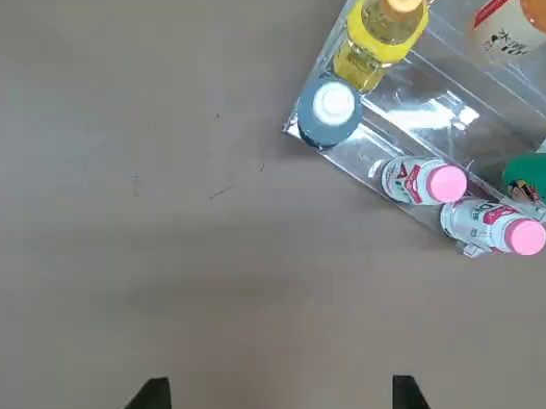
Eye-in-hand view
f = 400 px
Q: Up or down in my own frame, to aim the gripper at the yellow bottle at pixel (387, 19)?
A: Up
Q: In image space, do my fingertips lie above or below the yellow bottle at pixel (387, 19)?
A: Below
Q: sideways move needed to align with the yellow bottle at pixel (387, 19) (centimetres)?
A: 6.9 cm right
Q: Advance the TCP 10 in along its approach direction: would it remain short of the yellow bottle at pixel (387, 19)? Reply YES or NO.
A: NO
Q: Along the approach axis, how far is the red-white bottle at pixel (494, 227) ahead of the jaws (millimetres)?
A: 321 mm
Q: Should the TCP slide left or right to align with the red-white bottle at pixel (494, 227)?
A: Right
